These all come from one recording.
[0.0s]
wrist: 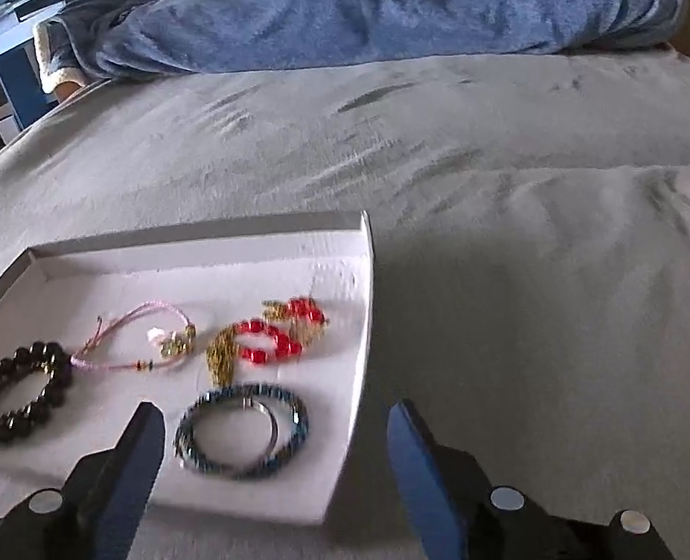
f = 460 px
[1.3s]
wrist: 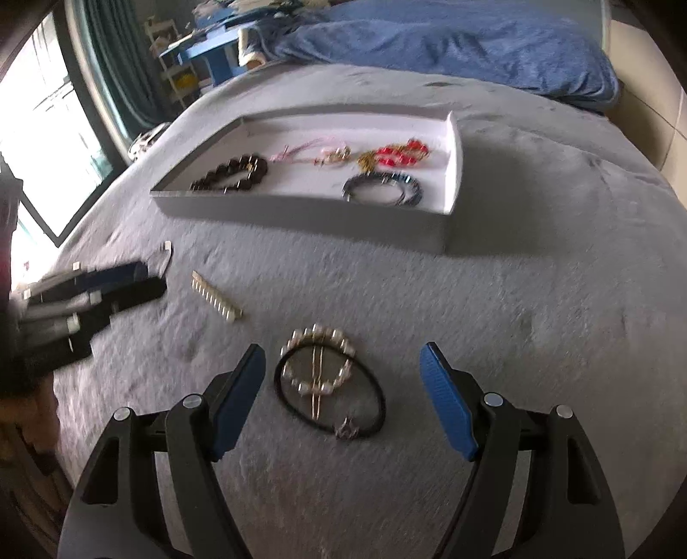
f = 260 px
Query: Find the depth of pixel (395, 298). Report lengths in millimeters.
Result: 152
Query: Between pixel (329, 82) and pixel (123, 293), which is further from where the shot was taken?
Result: pixel (329, 82)
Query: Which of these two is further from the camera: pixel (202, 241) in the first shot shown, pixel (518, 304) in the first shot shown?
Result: pixel (202, 241) in the first shot shown
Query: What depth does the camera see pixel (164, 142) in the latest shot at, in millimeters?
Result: 410
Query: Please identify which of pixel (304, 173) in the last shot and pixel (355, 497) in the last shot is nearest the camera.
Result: pixel (355, 497) in the last shot
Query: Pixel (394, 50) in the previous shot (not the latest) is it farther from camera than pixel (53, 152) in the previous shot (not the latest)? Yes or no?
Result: Yes.
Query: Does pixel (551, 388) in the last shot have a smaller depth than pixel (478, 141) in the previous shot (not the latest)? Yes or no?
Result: Yes.
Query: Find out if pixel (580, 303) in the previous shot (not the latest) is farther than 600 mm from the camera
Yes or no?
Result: No.
